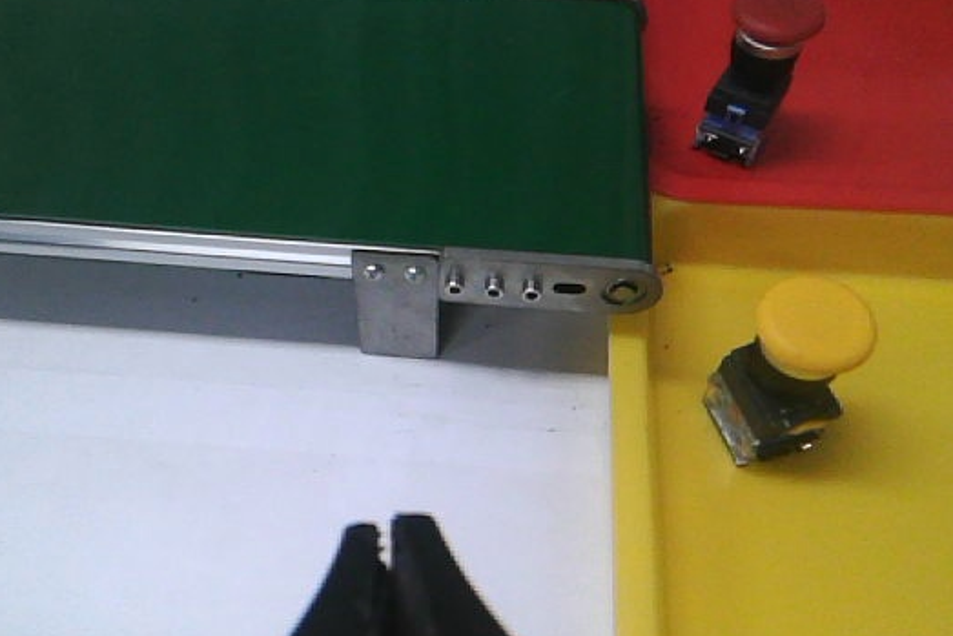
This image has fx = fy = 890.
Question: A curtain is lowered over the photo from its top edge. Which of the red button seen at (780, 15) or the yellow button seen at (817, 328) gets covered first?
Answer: The red button.

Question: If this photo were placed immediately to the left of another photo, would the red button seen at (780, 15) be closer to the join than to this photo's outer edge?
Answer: Yes.

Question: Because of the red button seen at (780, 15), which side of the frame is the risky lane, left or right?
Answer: Right.

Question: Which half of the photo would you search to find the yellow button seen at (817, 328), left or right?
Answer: Right.

